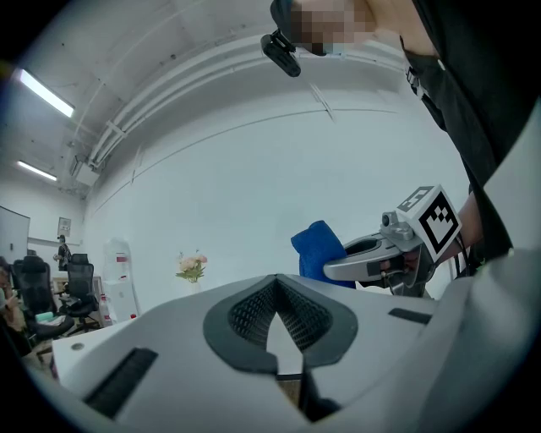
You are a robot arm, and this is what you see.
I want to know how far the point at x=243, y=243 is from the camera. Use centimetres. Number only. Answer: 80.8
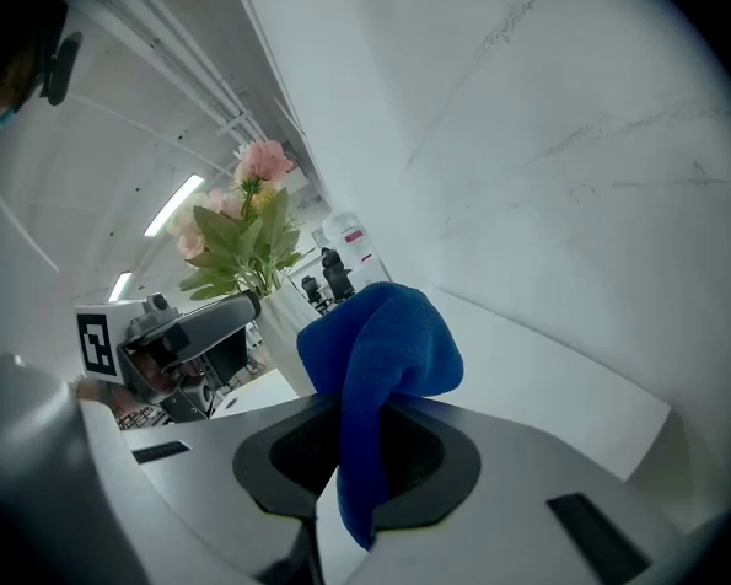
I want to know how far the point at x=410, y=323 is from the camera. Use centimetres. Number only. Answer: 9.3
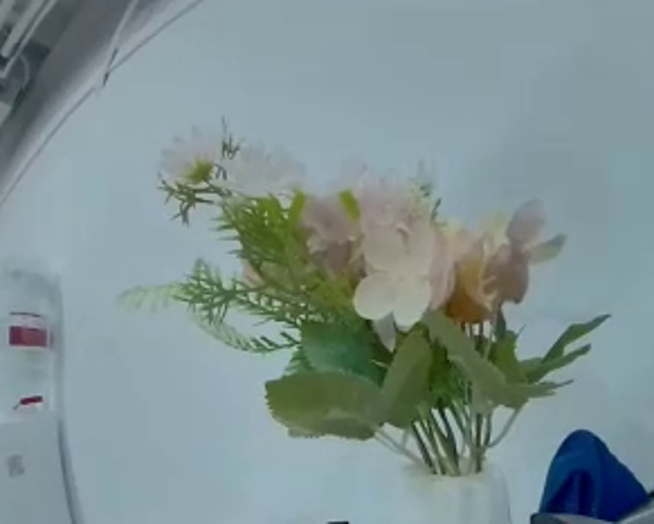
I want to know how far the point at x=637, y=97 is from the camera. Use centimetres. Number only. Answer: 34.3
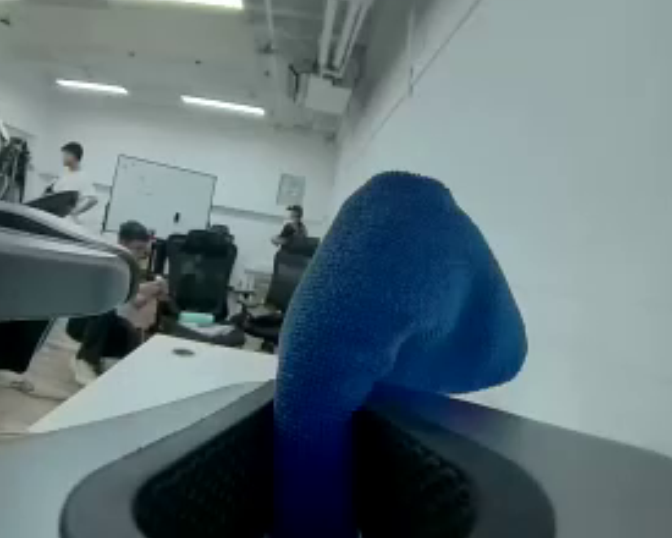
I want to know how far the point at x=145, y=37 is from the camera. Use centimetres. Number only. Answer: 353.0
